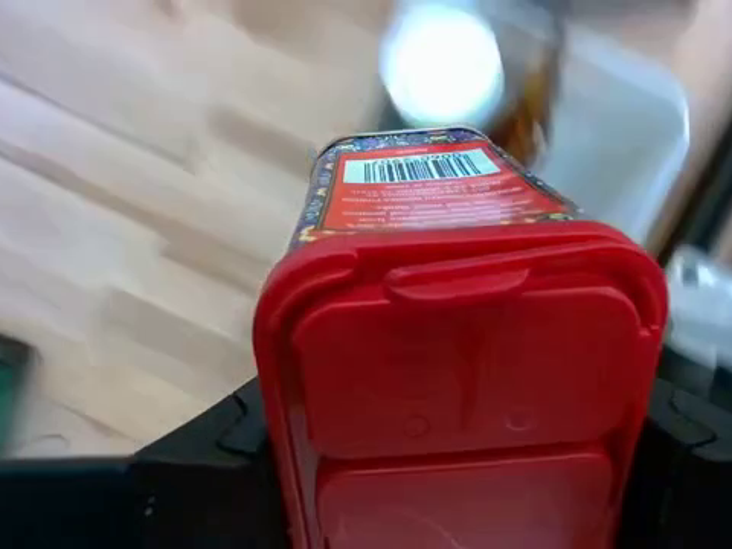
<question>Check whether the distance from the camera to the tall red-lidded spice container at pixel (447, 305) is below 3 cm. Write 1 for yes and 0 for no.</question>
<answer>0</answer>
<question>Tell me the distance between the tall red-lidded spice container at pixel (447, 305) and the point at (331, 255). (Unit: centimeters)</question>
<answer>1.4 cm</answer>
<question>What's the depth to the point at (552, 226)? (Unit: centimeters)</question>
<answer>5.7 cm</answer>
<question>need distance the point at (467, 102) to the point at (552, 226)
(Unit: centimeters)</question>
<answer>14.2 cm</answer>
